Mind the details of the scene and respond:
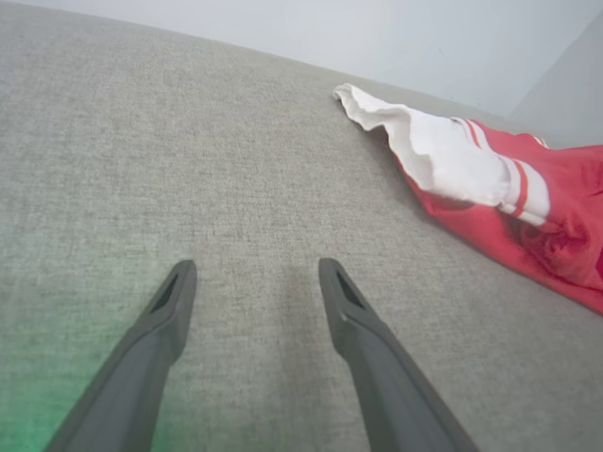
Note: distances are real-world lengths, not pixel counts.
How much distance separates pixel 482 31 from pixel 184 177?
623 millimetres

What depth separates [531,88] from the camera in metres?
0.675

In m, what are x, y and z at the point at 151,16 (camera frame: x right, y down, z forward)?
(-0.195, -0.274, 0.382)

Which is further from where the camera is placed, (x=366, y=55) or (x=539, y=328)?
(x=366, y=55)

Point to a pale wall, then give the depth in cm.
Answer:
(363, 37), 49.8 cm

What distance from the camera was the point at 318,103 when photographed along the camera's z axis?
226mm

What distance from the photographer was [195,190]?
12.8cm

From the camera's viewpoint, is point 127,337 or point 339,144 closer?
point 127,337

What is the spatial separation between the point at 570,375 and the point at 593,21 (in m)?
0.799

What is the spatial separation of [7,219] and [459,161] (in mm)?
201

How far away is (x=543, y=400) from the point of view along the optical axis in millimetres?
129

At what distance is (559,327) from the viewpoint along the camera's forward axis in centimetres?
16.0

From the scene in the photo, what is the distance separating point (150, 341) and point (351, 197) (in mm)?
120

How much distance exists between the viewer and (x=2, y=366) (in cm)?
6.8

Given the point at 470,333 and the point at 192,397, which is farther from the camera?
the point at 470,333

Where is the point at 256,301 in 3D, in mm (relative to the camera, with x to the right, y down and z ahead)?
(-16, 27, 107)

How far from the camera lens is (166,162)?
5.23 inches

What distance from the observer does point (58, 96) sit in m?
0.138
